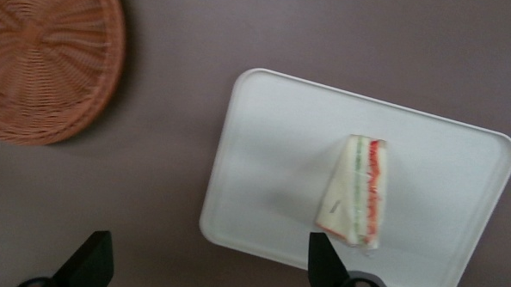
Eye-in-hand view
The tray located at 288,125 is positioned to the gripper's right.
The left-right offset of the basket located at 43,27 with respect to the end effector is 25.0cm left.
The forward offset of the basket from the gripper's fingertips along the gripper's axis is 31.5cm.
